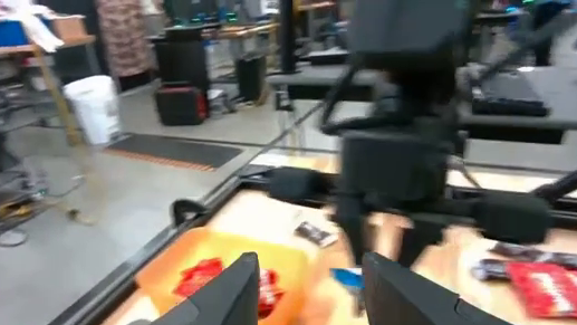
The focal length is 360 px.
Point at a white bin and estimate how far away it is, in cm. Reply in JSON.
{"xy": [90, 93], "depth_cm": 359.3}
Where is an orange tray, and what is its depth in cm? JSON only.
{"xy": [202, 244], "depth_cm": 52.0}
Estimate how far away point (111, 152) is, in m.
3.701
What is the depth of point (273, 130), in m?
3.938
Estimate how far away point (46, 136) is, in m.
4.297
